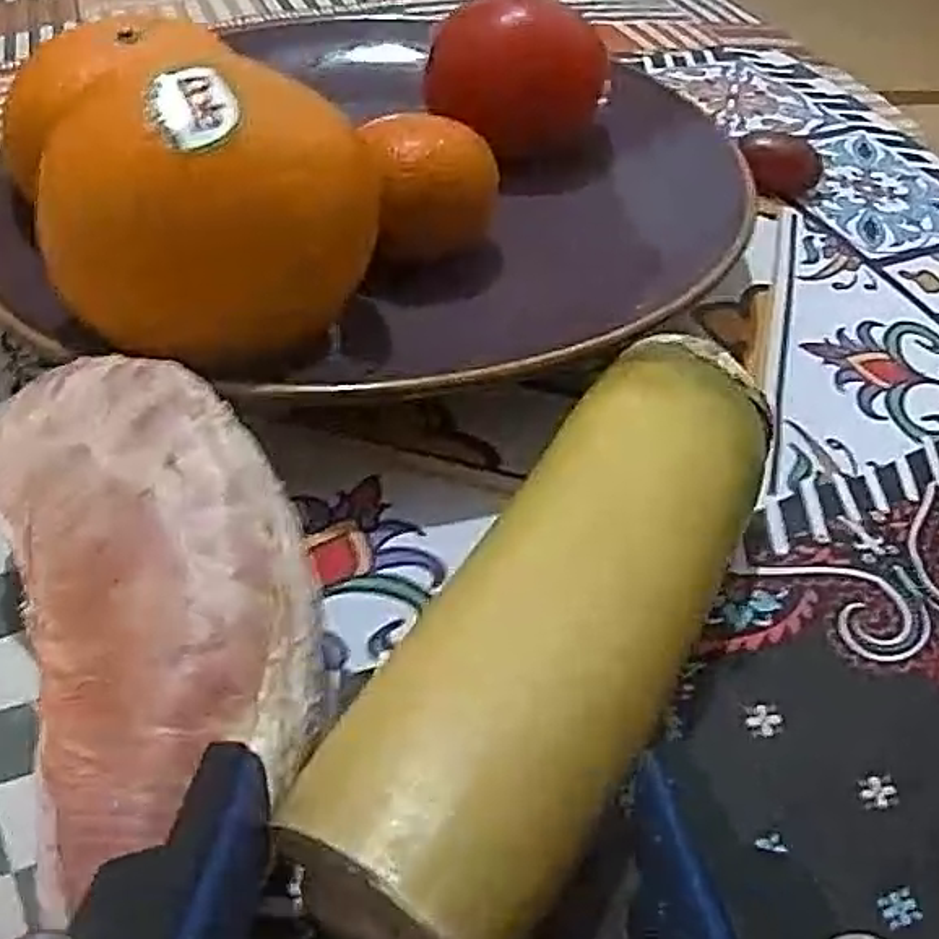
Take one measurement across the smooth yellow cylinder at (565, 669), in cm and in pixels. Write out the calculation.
Physical size ~ 3.4 cm
Endpoints: (446, 585), (653, 731)
Apparent size = sqrt((653 - 446)**2 + (731 - 585)**2) = 253 px
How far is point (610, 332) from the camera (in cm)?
18.2
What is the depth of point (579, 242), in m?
0.23
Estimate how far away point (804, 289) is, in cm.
24.7
